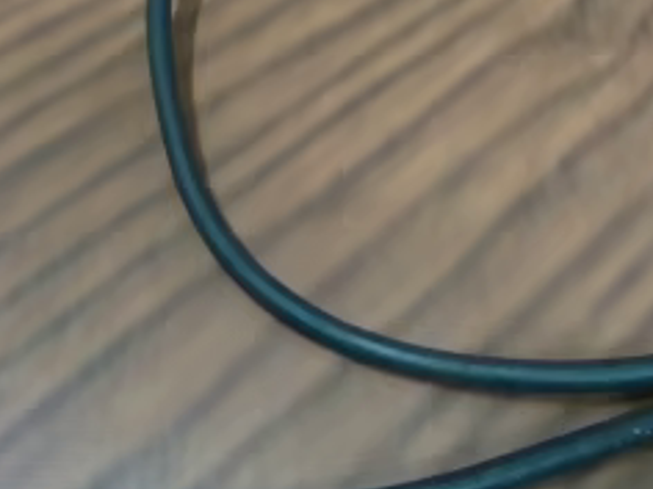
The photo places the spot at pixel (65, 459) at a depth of 11.0 cm.
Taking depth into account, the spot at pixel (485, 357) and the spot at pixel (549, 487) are 1.7 cm apart.
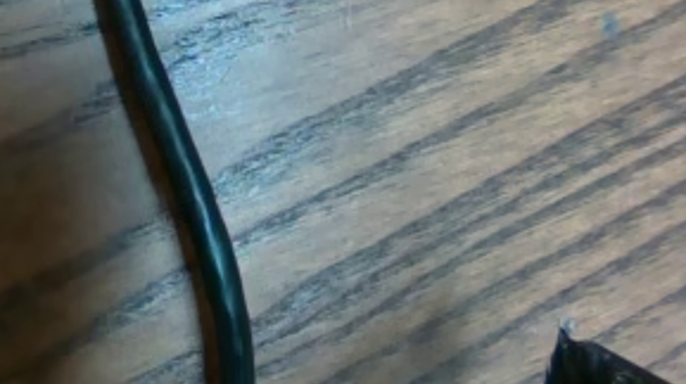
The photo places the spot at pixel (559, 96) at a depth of 12.8 cm.
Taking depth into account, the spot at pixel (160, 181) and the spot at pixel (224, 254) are 1.4 cm apart.
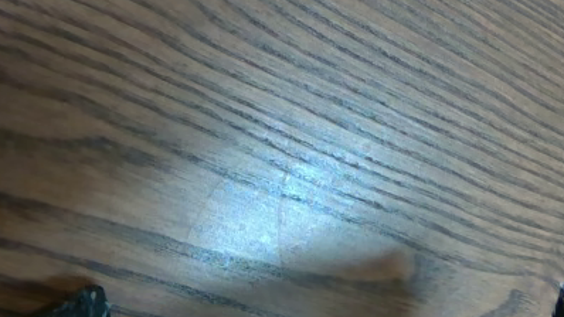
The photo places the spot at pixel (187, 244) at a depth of 11.1 cm.
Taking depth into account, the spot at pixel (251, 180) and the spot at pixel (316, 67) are 3.4 cm apart.
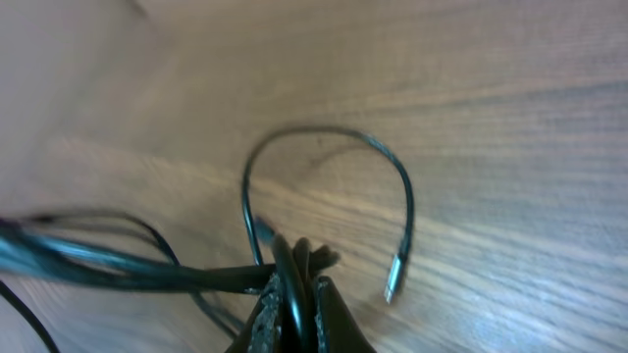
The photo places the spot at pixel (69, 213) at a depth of 51.6 cm.
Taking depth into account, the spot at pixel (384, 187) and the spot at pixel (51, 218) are 58.2 cm apart.
